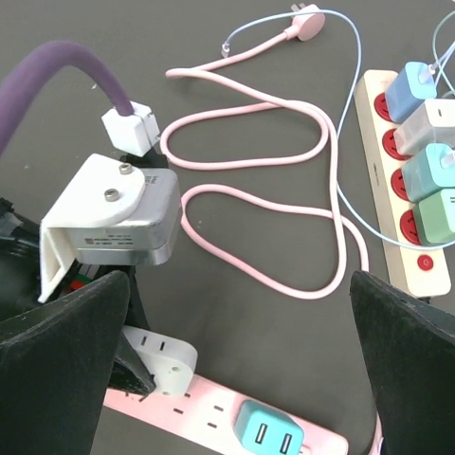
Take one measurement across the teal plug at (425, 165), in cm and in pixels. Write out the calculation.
Real size ~ 4.0 cm
Opposite edges: (420, 151), (436, 191)
Size in the image = sqrt((436 - 420)**2 + (191 - 151)**2) = 43 px
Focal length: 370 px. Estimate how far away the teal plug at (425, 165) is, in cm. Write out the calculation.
Depth = focal length * real size / size in the image = 370 * 4.0 / 43 = 34.4 cm
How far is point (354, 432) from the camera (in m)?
0.323
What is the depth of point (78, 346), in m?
0.105
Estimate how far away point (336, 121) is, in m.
0.415
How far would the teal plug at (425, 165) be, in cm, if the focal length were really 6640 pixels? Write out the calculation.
Depth = focal length * real size / size in the image = 6640 * 4.0 / 43 = 617.7 cm
